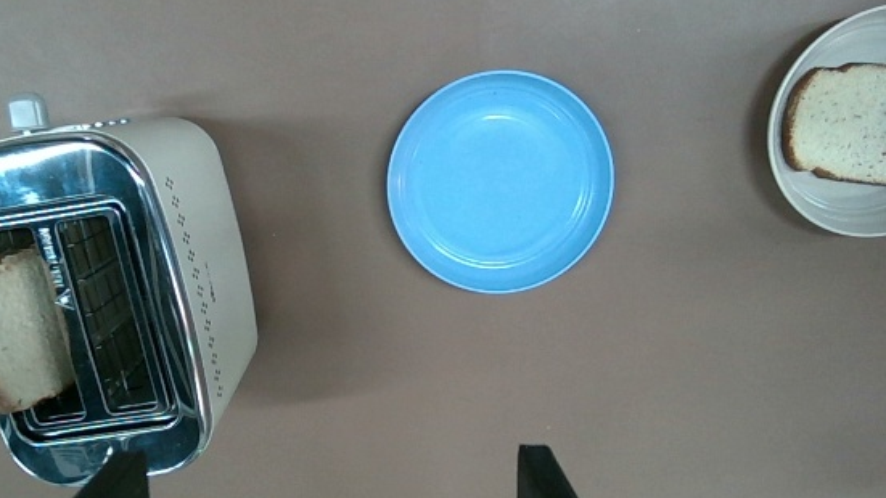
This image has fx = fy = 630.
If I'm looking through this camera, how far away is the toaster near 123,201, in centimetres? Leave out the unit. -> 39.5
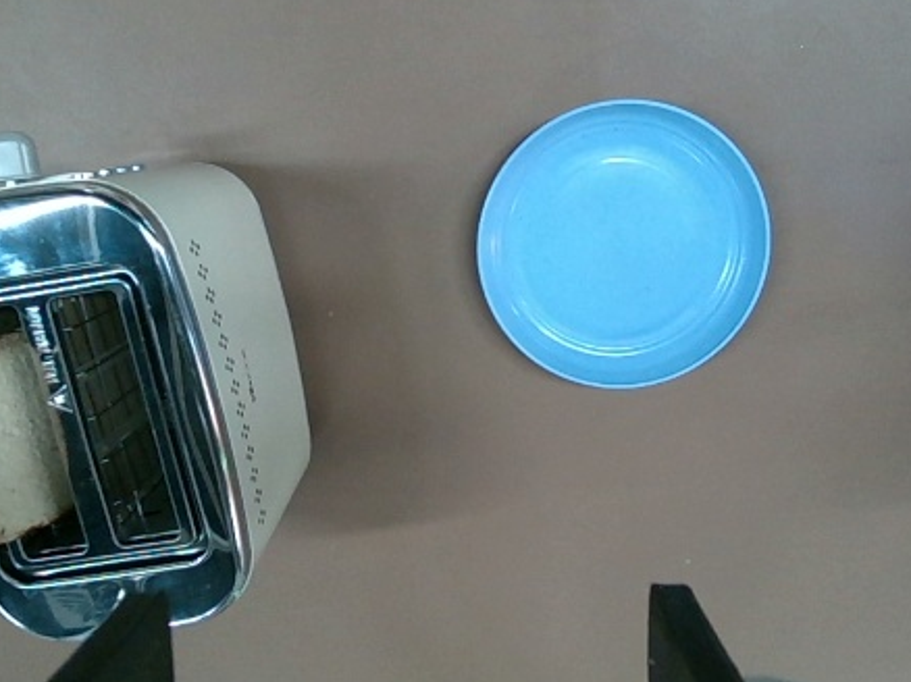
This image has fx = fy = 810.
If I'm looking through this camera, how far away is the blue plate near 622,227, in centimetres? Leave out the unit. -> 56.0
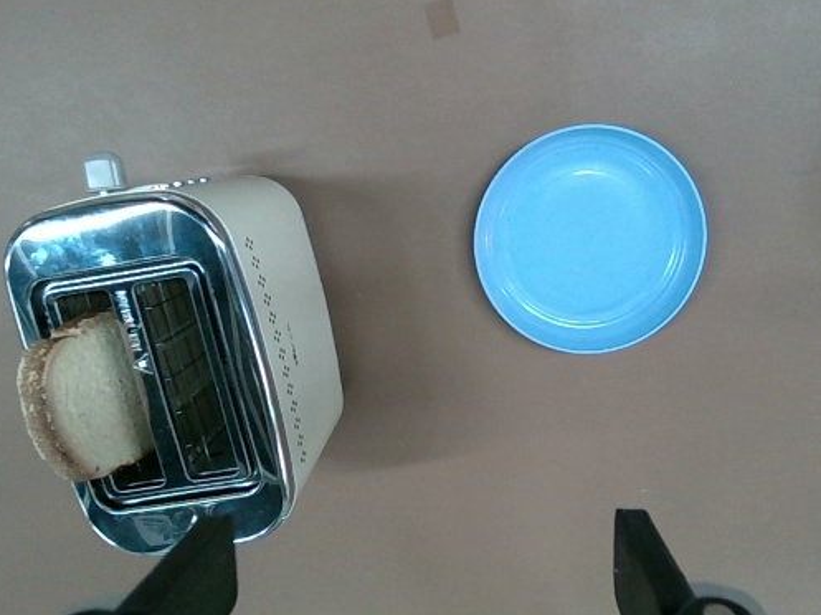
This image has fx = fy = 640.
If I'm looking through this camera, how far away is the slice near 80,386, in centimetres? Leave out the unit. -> 39.2
